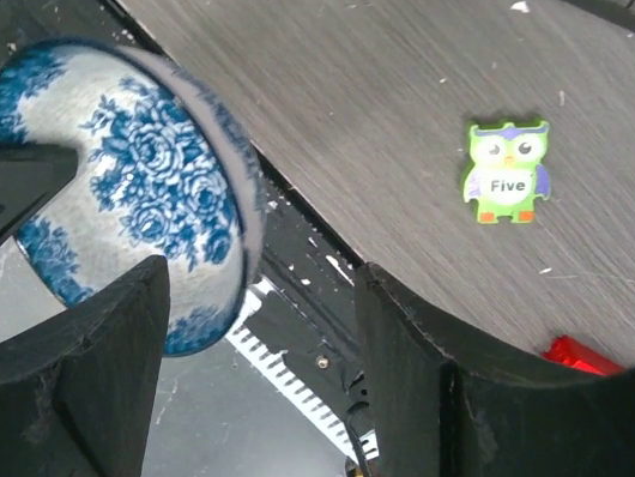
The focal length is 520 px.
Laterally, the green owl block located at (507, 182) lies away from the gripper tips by 16 centimetres to the right.
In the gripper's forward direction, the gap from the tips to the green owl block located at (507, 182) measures 15 centimetres.
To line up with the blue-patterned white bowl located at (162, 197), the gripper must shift left.
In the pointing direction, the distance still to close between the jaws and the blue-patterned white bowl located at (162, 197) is 6 centimetres.
